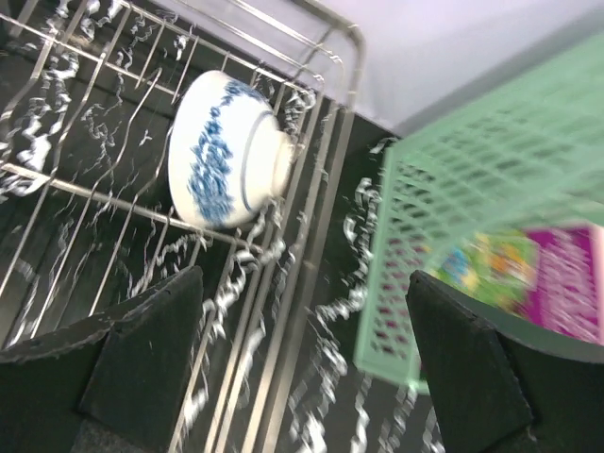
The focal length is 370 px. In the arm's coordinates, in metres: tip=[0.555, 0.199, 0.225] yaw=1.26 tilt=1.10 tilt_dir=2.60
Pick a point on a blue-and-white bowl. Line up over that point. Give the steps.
Blue-and-white bowl: at (229, 158)
Where the gripper would land: (210, 291)
Error right in the image ≈ -0.013 m (as if seen from straight overhead; perspective puts the point's pixel right of the landing spot)
Error up in the image ≈ 0.081 m
Image right, in the arm's axes = (cos(yaw), sin(yaw)) = (cos(1.26), sin(1.26)) = (0.306, 0.952)
Image up, in the arm's axes = (-sin(yaw), cos(yaw)) = (-0.952, 0.306)
Move = error right · image right + error up · image up = -0.013 · (0.306, 0.952) + 0.081 · (-0.952, 0.306) = (-0.081, 0.012) m
Target = tip + move = (0.555, 0.199) + (-0.081, 0.012) = (0.474, 0.211) m
Distance to move = √((-0.081)² + 0.012²) = 0.082 m
Lined up before moving (within 0.02 m)? 0.082 ≥ 0.02, so no
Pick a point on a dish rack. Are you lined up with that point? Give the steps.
Dish rack: at (72, 40)
Where the gripper would land: (210, 291)
Error right in the image ≈ -0.130 m
Error up in the image ≈ 0.216 m
Image right, in the arm's axes = (cos(yaw), sin(yaw)) = (cos(1.26), sin(1.26)) = (0.306, 0.952)
Image up, in the arm's axes = (-sin(yaw), cos(yaw)) = (-0.952, 0.306)
Move = error right · image right + error up · image up = -0.130 · (0.306, 0.952) + 0.216 · (-0.952, 0.306) = (-0.245, -0.058) m
Target = tip + move = (0.555, 0.199) + (-0.245, -0.058) = (0.310, 0.141) m
Distance to move = √((-0.245)² + (-0.058)²) = 0.252 m
Lined up (within 0.02 m)? 0.252 ≥ 0.02, so no
